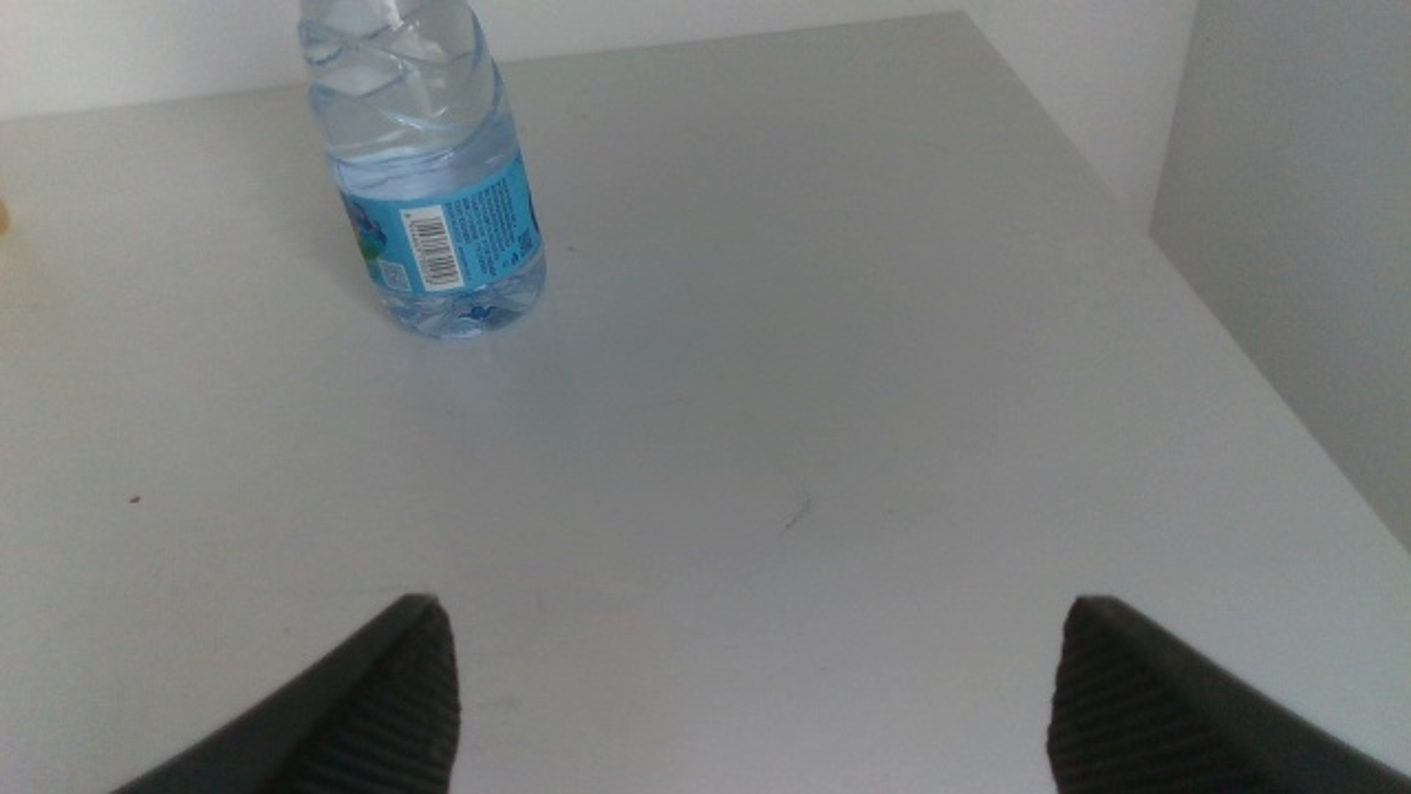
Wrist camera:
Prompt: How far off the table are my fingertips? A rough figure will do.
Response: The drop is 11 cm.

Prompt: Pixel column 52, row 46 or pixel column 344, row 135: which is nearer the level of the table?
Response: Pixel column 52, row 46 is lower.

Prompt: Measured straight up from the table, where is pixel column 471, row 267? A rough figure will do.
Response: It's 3 cm up.

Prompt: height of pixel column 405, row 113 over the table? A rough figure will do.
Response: Its height is 9 cm.

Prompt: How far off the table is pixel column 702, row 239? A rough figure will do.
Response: It's 0 cm up.

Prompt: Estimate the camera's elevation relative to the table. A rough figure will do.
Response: The camera is at 21 cm.

